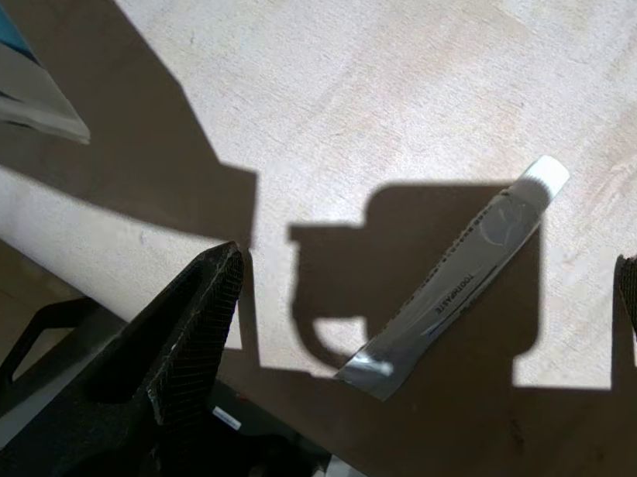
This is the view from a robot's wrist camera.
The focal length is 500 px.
Seen from the camera, the toothpaste tube lies at a depth of five inches.
Judging from the image, the toothpaste tube is about three inches long.
